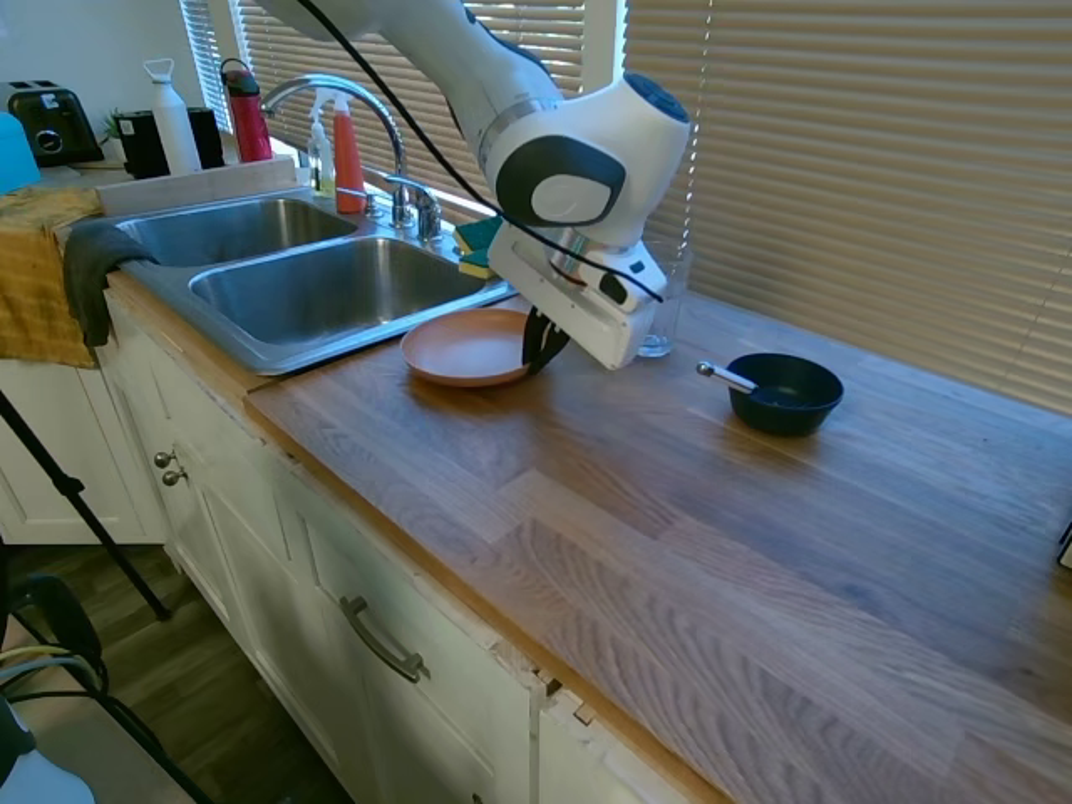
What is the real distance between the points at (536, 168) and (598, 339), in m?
0.213
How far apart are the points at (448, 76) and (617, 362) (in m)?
0.303
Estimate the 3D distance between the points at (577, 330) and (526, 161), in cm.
21.9
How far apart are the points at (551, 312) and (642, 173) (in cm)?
18.9
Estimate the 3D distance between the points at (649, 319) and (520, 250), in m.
0.157
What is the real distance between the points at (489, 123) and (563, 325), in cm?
22.8
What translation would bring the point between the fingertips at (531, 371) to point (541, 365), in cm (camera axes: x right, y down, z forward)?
1.2, -0.4, -2.8
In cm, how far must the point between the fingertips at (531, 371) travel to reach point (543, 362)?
3.8
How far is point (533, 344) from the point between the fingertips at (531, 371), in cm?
4.7
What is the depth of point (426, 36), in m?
0.512
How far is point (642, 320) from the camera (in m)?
0.640
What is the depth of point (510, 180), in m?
0.515
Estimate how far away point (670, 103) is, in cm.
52.7
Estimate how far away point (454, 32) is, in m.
0.521
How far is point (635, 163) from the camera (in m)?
0.544
